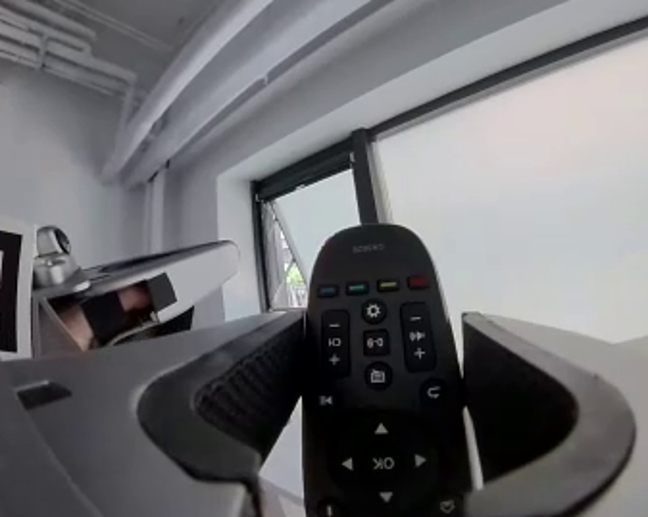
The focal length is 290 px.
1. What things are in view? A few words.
Remote, gripper jaws, window, wall, ceiling pipes
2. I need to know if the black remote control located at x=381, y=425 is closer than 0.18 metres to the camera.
yes
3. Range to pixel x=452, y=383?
0.099 metres
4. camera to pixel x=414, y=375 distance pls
0.104 metres
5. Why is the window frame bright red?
It isn't red; it's dark.
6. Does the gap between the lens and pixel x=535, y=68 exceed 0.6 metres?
yes
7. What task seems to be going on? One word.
Grasping
